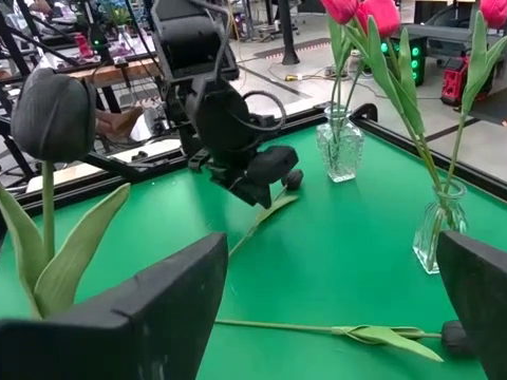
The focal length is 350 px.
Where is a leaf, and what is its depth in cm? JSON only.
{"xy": [33, 260], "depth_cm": 18.3}
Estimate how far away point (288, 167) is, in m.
0.45
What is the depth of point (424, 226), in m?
0.44
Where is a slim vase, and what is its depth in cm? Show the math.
Pixel: (444, 212)
Opposite edges: (425, 271), (460, 182)
Size in pixels = √((460 - 425)² + (271 - 182)²) = 96 px
Actual size ≈ 12.2 cm
Distance from the camera = focal length × actual size / size in pixels = 350 × 12.2 / 96 = 44.5 cm
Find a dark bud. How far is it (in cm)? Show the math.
Pixel: (54, 112)
Opposite edges: (41, 159), (71, 78)
Size in pixels = √((71 - 41)² + (159 - 78)²) = 86 px
Actual size ≈ 4.3 cm
Distance from the camera = focal length × actual size / size in pixels = 350 × 4.3 / 86 = 17.5 cm
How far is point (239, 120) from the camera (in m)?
0.39
